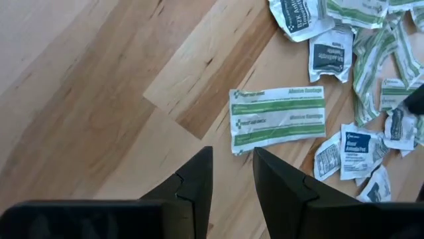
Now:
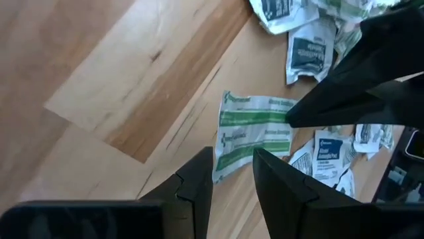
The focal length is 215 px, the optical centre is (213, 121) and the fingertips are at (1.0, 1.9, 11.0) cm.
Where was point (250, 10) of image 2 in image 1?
[276, 25]
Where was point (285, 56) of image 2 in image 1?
[307, 59]
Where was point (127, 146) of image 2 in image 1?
[190, 126]
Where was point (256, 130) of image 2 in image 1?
[278, 116]
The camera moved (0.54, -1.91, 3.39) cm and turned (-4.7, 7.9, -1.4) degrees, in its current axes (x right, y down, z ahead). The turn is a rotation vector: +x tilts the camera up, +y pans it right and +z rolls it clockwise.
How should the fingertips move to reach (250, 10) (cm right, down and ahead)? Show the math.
Match in image 1: (276, 25)
Lens distortion: small
Without the rotation = (276, 25) rotated by (4.7, -7.9, 1.4) degrees = (249, 8)
Shift in y = 8 - 10 = -2 px, too small to triangulate
Depth: about 11.5 cm
Right of the camera = (x - centre x) * depth / focal length = (250 - 213) * 11.5 / 215 = 2.0 cm
Down from the camera = (y - centre y) * depth / focal length = (10 - 121) * 11.5 / 215 = -5.9 cm
Offset = (right, down, depth) - fingertips = (2.0, -5.9, 11.5) - (1.0, 1.9, 11.0) = (1.0, -7.8, 0.5) cm
Would closing now pinch that exact spot? no
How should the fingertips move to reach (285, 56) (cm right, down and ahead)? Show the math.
Match in image 1: (307, 59)
Lens distortion: small
Without the rotation = (307, 59) rotated by (4.7, -7.9, 1.4) degrees = (277, 45)
Shift in y = 45 - 56 = -11 px
Pixels from centre = 45 - 121 = -76 px
Depth = (focal length * move down - pixels from centre * move ahead) / shift = (215 * (-1.91) - (-76) * 3.39) / (-11) = (-410.65 - (-257.64)) / (-11) = -153.01 / (-11) = 13.9 cm
Right of the camera = (x - centre x) * depth / focal length = (285 - 213) * 13.9 / 215 = 4.7 cm
Down from the camera = (y - centre y) * depth / focal length = (56 - 121) * 13.9 / 215 = -4.2 cm
Offset = (right, down, depth) - fingertips = (4.7, -4.2, 13.9) - (1.0, 1.9, 11.0) = (3.7, -6.1, 2.9) cm
Would closing now pinch that exact spot? no
